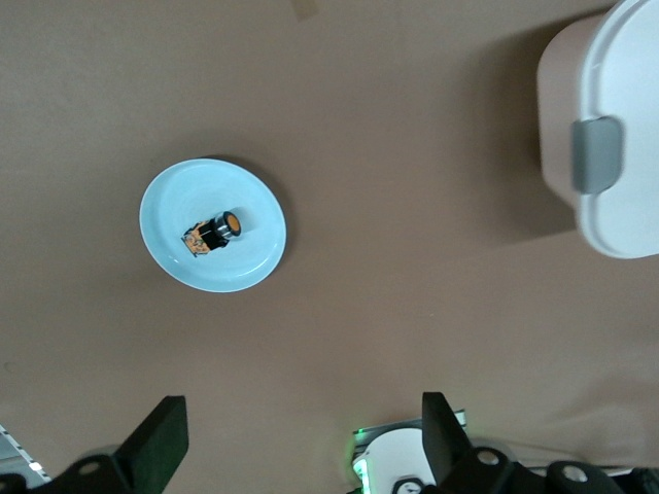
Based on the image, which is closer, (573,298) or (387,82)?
(387,82)

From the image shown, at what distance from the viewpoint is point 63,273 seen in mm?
559

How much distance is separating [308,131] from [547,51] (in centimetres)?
27.1

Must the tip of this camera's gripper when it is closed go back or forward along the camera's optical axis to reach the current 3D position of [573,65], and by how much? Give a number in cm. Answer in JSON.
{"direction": "forward", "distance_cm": 17.0}

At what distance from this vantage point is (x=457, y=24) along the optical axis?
16.72 inches

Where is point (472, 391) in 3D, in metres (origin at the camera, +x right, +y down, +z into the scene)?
(0.231, 0.232, 0.658)

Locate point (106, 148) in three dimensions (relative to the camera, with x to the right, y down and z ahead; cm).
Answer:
(-27.5, -12.5, 48.2)

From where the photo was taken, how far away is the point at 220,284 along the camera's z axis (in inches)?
21.96

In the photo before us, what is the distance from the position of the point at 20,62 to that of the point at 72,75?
2.17 inches

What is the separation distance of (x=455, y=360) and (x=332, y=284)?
0.240 m

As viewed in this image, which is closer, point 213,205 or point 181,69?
point 181,69

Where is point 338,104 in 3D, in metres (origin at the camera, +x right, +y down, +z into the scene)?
(0.006, -0.170, 0.460)

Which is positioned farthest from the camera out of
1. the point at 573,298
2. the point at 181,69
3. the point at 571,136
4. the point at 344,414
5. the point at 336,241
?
the point at 344,414

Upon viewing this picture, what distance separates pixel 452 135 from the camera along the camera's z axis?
476 millimetres

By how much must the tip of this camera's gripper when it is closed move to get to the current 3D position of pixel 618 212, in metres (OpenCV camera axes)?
(0.269, -0.098, 0.194)

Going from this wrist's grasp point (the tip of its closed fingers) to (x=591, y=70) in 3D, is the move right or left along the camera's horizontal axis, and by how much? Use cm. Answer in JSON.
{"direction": "right", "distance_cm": 21.5}

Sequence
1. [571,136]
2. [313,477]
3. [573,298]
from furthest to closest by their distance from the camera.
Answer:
1. [313,477]
2. [573,298]
3. [571,136]

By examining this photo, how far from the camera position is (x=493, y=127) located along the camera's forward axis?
0.472 meters

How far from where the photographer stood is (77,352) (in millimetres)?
621

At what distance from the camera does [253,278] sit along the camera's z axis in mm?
548

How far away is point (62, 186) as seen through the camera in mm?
503

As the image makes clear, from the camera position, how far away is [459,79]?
17.67 inches

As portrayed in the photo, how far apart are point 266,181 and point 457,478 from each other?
0.445m

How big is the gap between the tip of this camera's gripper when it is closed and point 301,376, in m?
0.500

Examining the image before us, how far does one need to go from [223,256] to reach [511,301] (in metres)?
0.415

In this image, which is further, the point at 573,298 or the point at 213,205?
the point at 573,298

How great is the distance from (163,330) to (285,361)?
0.632 ft
